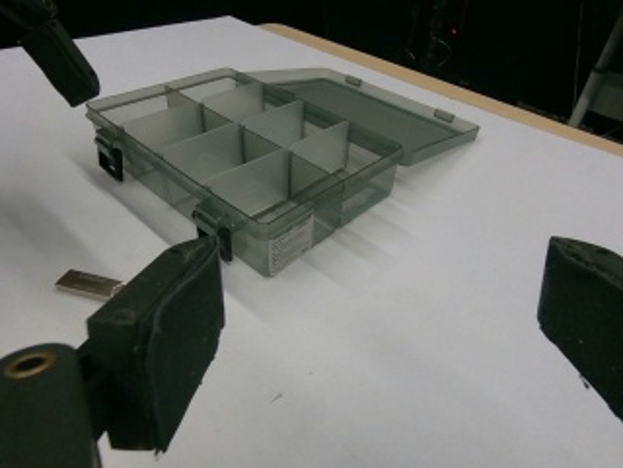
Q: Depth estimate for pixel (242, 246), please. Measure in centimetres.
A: ~24.4 cm
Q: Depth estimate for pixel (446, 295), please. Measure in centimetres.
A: ~23.8 cm
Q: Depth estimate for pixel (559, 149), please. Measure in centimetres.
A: ~38.0 cm
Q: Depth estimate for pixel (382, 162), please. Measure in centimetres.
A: ~27.3 cm
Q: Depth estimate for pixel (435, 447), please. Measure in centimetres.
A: ~17.2 cm
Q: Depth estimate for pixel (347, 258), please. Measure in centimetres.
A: ~25.9 cm
